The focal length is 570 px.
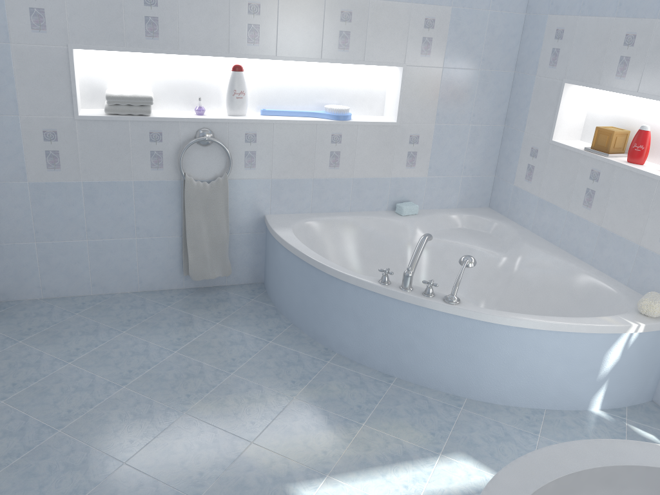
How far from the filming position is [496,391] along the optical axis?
256 centimetres

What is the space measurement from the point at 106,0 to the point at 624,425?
10.1 ft

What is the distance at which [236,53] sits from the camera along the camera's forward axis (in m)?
2.99

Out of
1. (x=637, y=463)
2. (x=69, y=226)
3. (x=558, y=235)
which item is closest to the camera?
(x=637, y=463)

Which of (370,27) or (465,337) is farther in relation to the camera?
(370,27)

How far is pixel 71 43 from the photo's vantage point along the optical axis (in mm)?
2734

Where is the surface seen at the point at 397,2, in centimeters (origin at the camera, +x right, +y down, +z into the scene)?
(37, -135, 315)

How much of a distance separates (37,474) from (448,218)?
2649mm

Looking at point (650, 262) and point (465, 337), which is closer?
point (465, 337)

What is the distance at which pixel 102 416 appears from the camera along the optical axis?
2309 mm

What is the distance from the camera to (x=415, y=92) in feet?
11.1

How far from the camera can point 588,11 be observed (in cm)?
296

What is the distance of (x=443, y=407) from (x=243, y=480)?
37.6 inches

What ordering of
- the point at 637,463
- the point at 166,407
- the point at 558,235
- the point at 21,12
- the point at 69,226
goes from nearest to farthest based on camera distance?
the point at 637,463
the point at 166,407
the point at 21,12
the point at 69,226
the point at 558,235

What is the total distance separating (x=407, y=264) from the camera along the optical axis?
3473 mm

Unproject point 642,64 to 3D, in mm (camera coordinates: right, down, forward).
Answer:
(1456, -852, 2665)

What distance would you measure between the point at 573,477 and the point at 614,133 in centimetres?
233

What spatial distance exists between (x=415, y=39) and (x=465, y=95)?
0.48 meters

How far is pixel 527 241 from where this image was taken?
10.9ft

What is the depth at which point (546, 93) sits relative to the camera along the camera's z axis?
3.28 m

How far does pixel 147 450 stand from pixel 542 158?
2609 mm

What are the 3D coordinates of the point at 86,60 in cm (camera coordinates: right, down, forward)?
(-126, -96, 295)
